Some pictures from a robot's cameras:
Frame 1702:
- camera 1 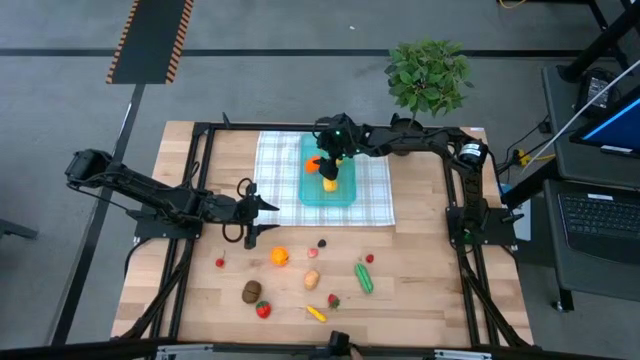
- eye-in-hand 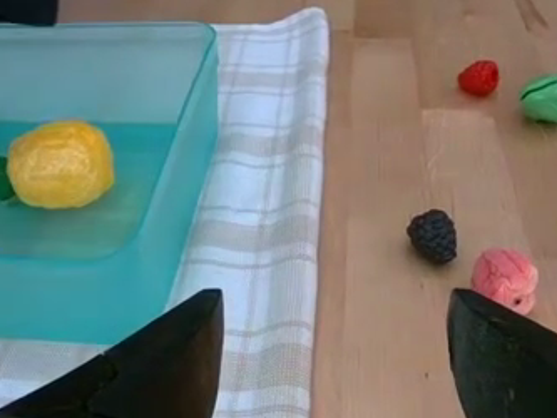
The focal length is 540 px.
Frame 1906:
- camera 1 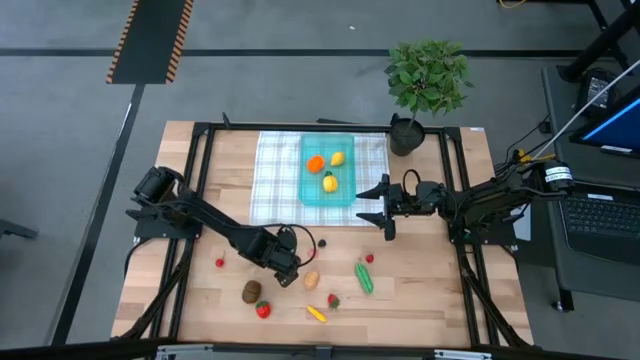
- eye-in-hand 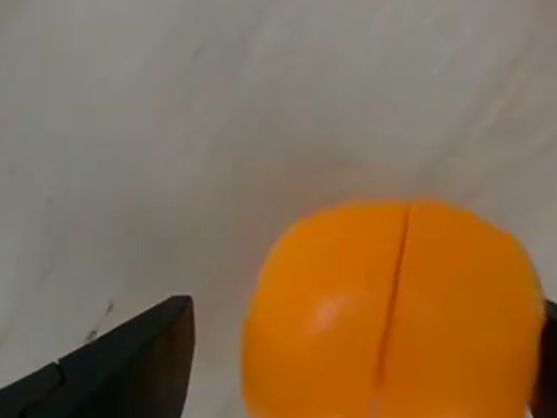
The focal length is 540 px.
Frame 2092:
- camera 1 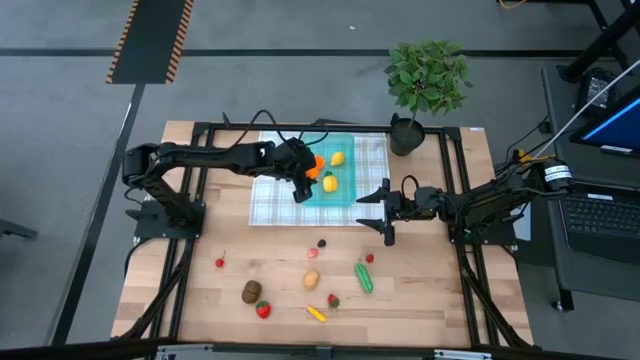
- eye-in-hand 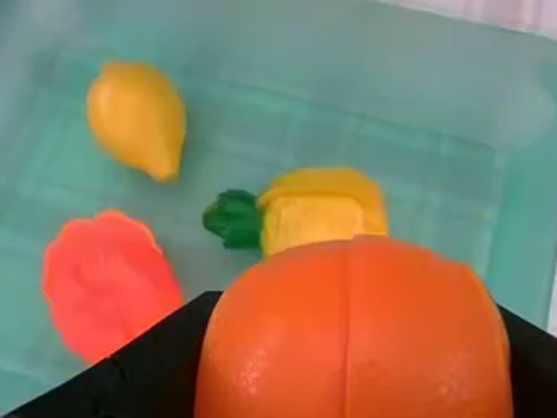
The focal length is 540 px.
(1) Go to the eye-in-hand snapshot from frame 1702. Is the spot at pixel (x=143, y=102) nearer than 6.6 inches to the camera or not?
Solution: nope
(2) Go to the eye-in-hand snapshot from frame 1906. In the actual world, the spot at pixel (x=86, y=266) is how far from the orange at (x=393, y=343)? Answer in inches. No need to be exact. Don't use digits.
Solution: three inches
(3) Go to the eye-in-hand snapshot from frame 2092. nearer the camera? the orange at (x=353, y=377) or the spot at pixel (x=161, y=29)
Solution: the orange at (x=353, y=377)
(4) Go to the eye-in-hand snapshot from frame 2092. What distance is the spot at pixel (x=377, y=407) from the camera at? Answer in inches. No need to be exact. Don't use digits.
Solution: three inches
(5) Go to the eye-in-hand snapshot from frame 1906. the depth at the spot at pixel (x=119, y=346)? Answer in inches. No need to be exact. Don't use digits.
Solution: three inches
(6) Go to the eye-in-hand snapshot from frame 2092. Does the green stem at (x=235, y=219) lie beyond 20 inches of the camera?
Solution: nope
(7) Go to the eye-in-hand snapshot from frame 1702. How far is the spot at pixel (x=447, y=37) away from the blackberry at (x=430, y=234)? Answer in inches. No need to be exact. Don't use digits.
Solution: nine inches
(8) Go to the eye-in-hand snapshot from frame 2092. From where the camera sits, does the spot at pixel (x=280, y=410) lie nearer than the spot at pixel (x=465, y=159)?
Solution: yep
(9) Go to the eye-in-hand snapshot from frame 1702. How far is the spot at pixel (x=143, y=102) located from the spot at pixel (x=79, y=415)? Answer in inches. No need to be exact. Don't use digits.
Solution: thirteen inches
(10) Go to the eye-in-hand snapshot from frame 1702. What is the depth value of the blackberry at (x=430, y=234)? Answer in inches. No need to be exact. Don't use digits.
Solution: ten inches
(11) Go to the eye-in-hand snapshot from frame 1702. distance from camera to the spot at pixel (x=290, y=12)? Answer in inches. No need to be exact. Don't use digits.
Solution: nineteen inches
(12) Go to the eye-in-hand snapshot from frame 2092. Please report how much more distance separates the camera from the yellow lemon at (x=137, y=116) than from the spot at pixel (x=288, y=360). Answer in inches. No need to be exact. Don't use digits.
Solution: six inches
